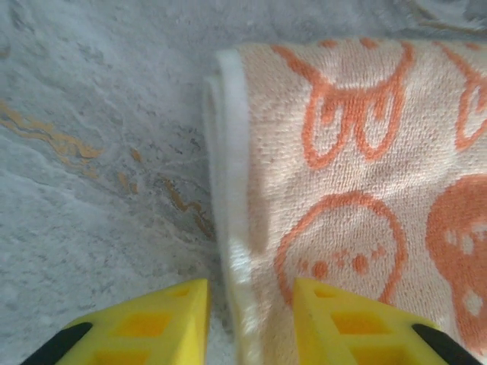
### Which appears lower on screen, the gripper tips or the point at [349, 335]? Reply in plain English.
In the picture, the point at [349, 335] appears lower than the gripper tips.

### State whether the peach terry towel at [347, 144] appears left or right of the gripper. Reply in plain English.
To center on the peach terry towel at [347, 144], the arm must translate right.

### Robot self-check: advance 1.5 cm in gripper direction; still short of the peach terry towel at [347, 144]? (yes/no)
Yes.

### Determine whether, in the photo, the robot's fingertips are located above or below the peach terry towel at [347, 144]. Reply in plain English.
In the photo, the robot's fingertips are below the peach terry towel at [347, 144].

